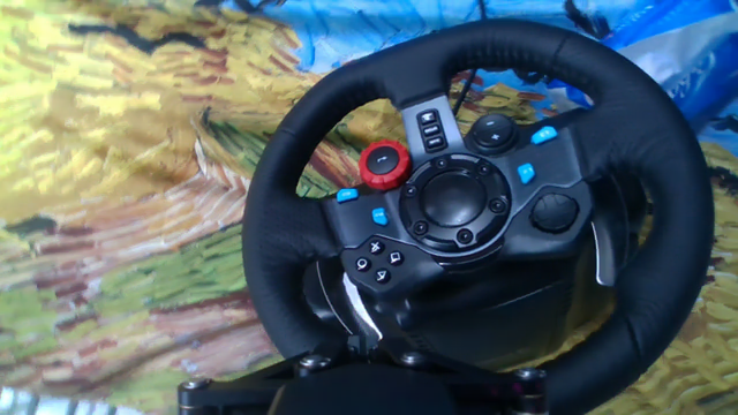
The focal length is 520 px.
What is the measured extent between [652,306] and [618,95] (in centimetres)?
12.5

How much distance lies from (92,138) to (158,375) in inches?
10.02

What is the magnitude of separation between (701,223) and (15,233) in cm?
57.4

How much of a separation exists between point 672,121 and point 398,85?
168 mm

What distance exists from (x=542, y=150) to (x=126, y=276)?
1.379ft

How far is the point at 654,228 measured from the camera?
0.898ft

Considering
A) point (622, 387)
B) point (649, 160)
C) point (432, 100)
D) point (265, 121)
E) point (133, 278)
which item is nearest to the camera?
point (622, 387)

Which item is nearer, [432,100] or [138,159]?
[432,100]

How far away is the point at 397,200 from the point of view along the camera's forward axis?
332 mm

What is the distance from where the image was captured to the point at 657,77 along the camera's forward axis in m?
0.397

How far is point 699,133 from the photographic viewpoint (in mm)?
470

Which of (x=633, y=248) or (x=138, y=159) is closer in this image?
(x=633, y=248)

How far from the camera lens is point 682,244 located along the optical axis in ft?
0.857

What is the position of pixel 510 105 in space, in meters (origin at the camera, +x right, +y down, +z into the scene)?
(0.123, -0.087, 0.464)

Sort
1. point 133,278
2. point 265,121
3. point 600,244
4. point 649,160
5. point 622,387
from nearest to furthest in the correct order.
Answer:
1. point 622,387
2. point 649,160
3. point 600,244
4. point 265,121
5. point 133,278

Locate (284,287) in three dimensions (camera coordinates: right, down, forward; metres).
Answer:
(-0.053, 0.051, 0.313)

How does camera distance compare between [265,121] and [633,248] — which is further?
[265,121]

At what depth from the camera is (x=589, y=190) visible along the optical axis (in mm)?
298

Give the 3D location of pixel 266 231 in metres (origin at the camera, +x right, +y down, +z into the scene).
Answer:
(-0.066, 0.018, 0.327)

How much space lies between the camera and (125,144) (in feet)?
1.573

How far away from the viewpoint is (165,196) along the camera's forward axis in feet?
1.626

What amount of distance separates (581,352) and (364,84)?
220mm

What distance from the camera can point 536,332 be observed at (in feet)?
1.292
